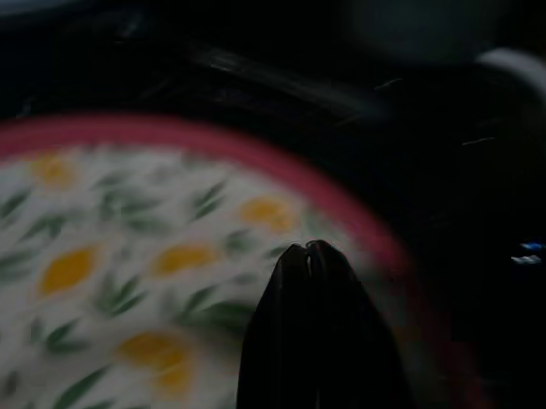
**Question:** Can you see a floral plate? (Y/N)
**Answer:** Y

